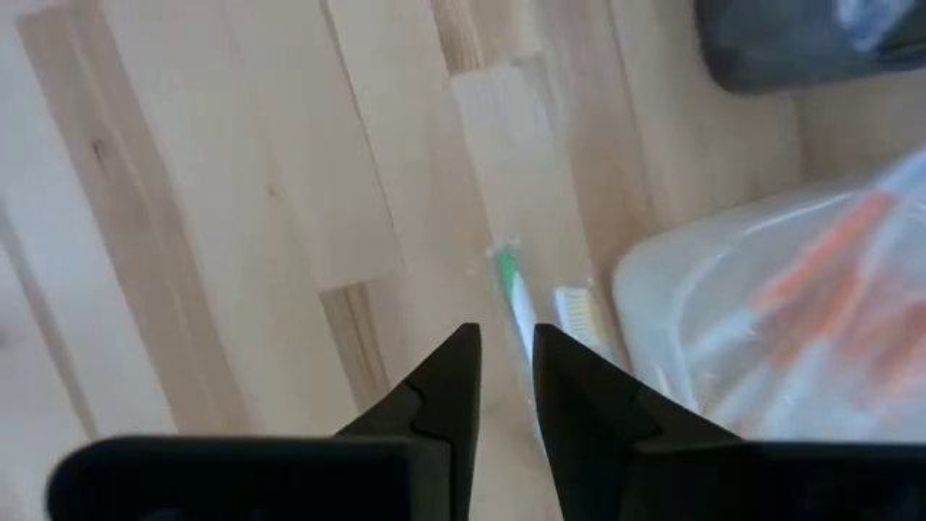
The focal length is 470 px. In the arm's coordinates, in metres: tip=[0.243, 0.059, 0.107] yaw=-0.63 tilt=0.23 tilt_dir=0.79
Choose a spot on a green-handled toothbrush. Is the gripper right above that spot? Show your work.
Green-handled toothbrush: pixel (510, 282)
Where the gripper would land: (477, 269)
Offset right in the picture: about 0.016 m
Offset up in the picture: about -0.007 m
Picture right, in the arm's axes = (cos(yaw), sin(yaw)) = (cos(-0.63), sin(-0.63)) = (0.808, -0.589)
Picture up, in the arm's axes = (-sin(yaw), cos(yaw)) = (0.589, 0.808)
Move = offset right * picture right + offset up * picture up = 0.016 * (0.808, -0.589) + (-0.007) * (0.589, 0.808) = (0.009, -0.015) m
Goal = tip + move = (0.243, 0.059) + (0.009, -0.015) = (0.252, 0.044) m
Distance to move = sqrt(0.009^2 + (-0.015)^2) = 0.017 m
Lined up (within 0.02 m)? 0.017 < 0.02, so yes
